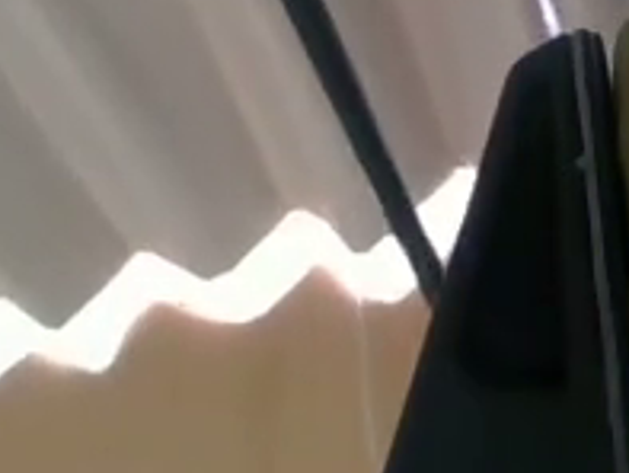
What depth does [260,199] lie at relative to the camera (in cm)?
114.0

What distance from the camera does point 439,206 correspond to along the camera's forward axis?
45.56 inches

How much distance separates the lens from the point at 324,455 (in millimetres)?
1072

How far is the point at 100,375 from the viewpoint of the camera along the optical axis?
1.25m

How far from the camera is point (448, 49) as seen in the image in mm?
993

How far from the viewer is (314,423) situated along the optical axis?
110.2 centimetres

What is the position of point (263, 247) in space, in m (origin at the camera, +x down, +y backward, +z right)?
(0.010, -1.196, -0.055)

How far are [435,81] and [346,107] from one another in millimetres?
414

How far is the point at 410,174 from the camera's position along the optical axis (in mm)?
1106

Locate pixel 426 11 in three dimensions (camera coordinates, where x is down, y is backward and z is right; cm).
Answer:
(-21.0, -96.5, 10.1)

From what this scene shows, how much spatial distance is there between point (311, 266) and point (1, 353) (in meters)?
0.38

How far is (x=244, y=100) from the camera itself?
1031 mm

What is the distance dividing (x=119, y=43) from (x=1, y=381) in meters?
0.50

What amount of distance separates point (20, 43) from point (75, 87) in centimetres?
6.4

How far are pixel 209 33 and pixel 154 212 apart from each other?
9.85 inches

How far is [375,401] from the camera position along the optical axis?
3.572ft

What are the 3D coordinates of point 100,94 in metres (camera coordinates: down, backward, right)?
(-0.134, -1.018, -0.196)
